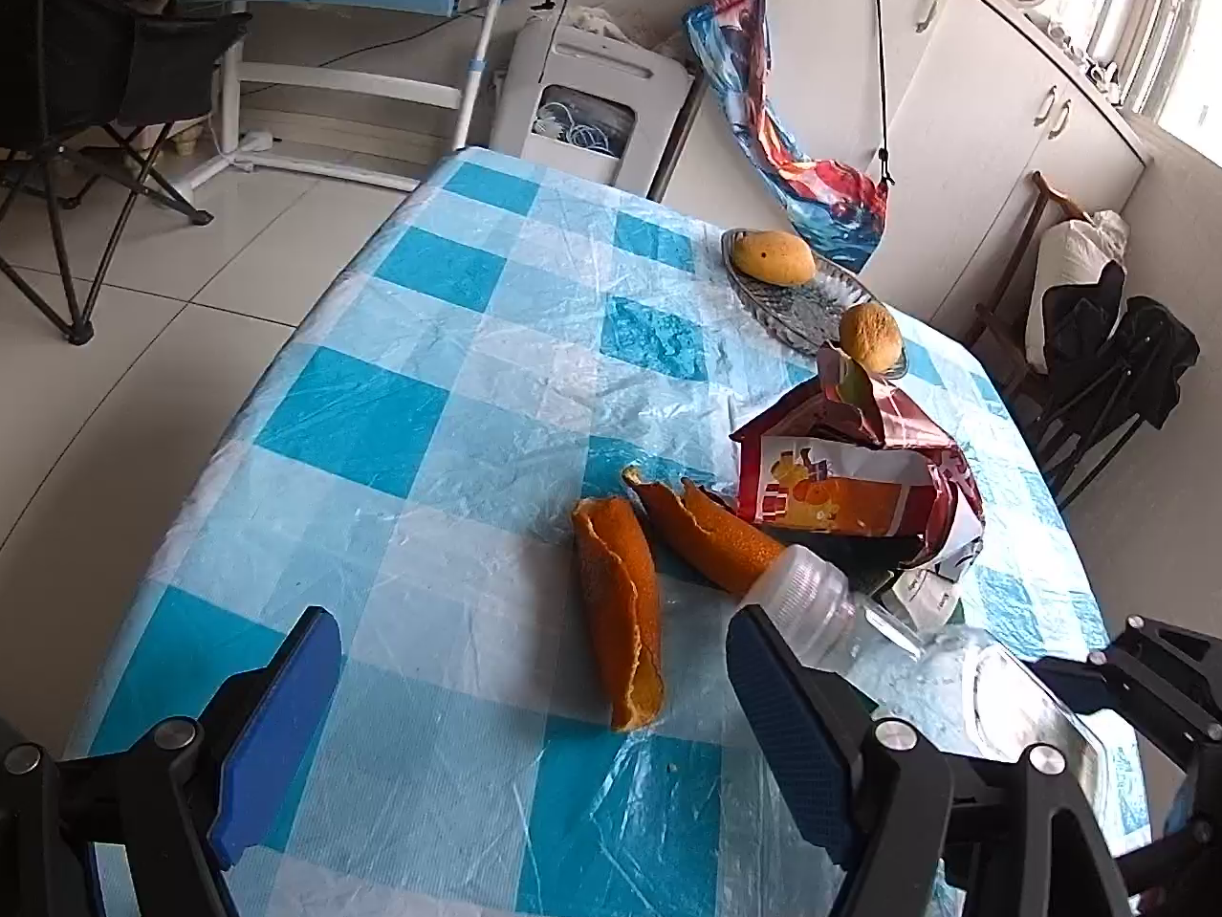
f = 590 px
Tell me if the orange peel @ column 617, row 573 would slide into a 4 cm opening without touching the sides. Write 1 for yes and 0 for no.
1
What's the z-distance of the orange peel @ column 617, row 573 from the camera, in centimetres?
16.0 cm
